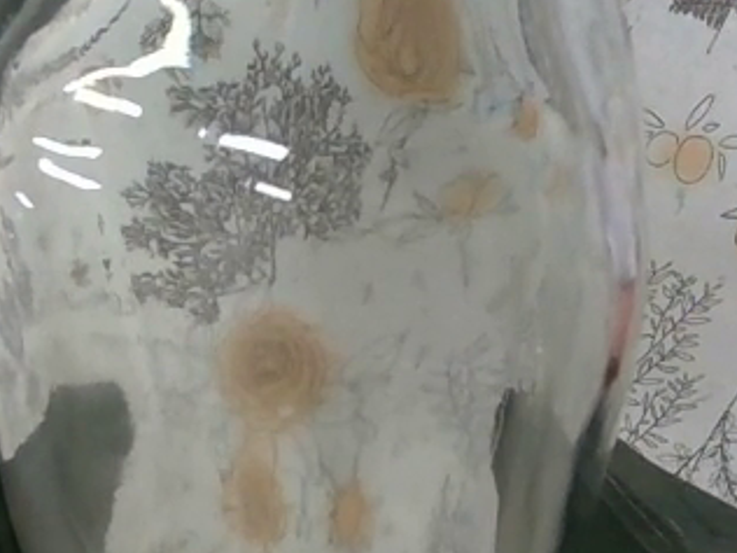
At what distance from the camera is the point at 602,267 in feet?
0.915

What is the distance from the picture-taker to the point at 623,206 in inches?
10.83

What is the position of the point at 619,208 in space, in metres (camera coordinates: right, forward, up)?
(0.067, 0.275, 0.018)

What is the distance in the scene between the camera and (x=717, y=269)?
0.287 m

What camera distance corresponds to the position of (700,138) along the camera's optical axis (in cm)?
27.3

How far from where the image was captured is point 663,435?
0.302m

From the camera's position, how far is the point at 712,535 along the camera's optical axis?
89 mm

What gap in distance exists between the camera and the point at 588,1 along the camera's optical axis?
10.02 inches

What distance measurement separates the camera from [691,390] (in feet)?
0.979

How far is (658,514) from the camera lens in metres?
0.094
